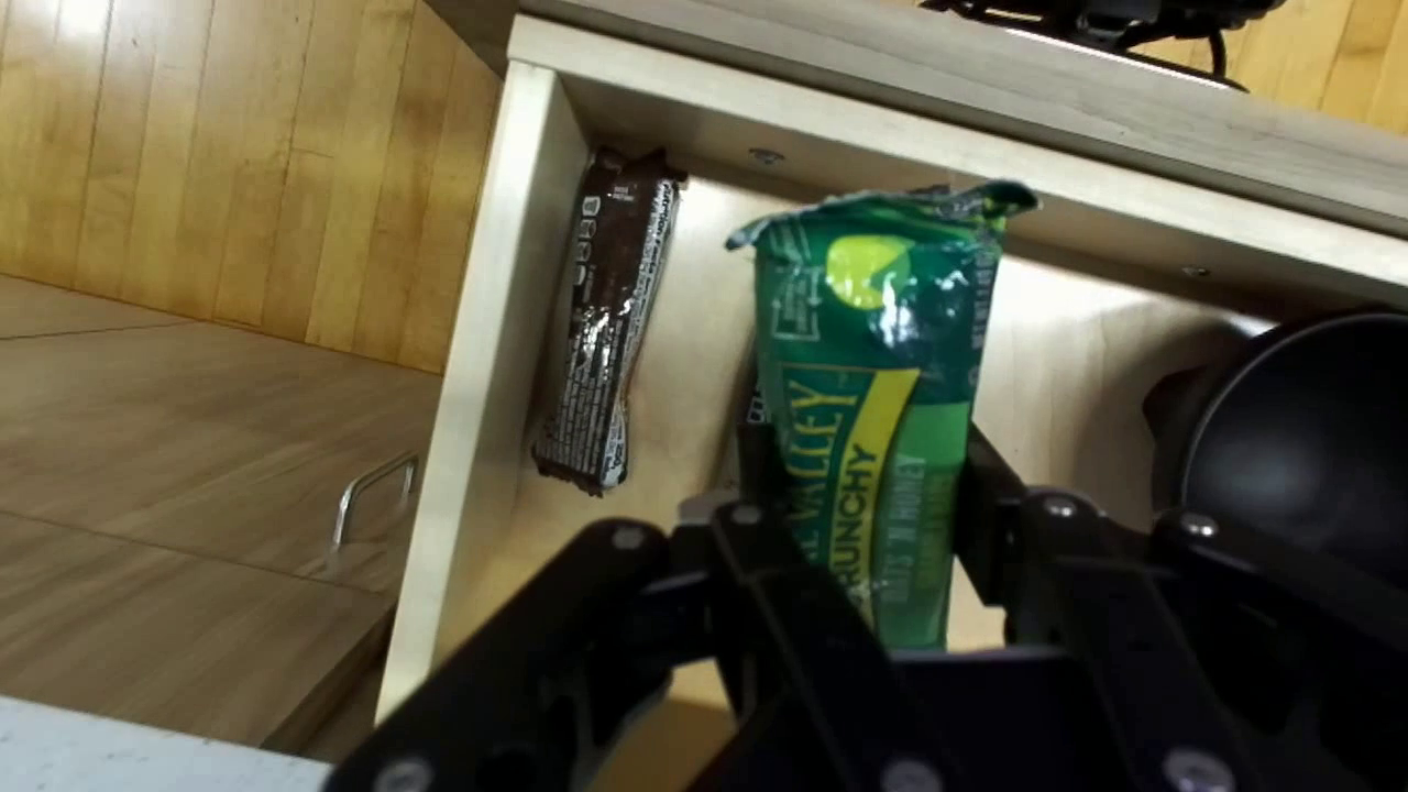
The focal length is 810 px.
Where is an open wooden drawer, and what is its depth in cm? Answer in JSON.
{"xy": [468, 363], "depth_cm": 23.5}
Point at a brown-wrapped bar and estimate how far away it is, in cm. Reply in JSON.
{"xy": [606, 319], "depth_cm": 29.5}
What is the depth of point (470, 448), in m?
0.237
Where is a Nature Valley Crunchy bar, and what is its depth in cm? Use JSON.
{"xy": [879, 419], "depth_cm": 14.6}
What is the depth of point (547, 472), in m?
0.313
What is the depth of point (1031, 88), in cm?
20.8
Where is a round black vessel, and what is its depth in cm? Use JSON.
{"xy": [1309, 441], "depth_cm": 29.9}
